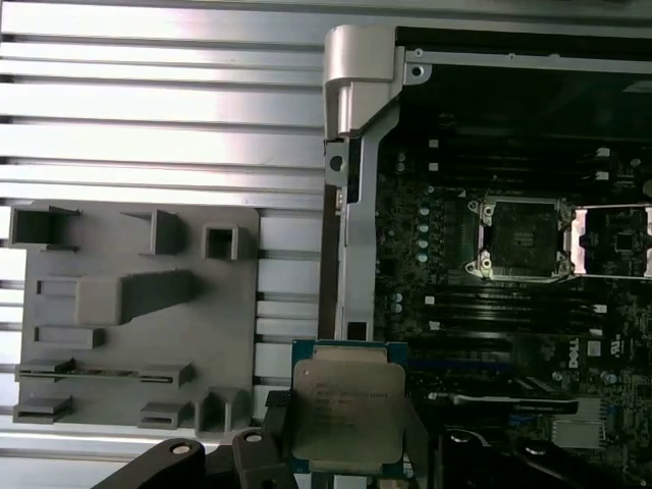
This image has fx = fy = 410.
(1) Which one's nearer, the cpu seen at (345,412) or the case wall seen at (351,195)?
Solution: The cpu
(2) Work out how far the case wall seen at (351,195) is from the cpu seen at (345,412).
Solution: 4.7 inches
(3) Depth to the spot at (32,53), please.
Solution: 15.4 inches
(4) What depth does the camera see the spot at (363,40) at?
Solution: 8.4 inches
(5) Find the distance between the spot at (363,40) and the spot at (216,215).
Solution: 8.7 inches
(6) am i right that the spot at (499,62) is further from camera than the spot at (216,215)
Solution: Nope
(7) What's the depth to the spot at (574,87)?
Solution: 9.5 inches
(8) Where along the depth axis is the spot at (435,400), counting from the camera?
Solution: 11.7 inches
